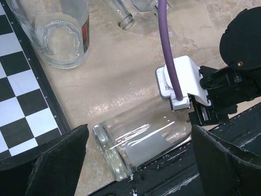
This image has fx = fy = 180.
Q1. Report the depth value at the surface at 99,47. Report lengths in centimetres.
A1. 36.4 cm.

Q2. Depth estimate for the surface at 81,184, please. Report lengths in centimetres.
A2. 29.9 cm.

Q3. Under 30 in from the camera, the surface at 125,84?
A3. Yes.

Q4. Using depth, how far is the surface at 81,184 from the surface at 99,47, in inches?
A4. 10.0 in.

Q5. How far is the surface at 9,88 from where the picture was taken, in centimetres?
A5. 29.4 cm.

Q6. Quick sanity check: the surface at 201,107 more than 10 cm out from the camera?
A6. Yes.

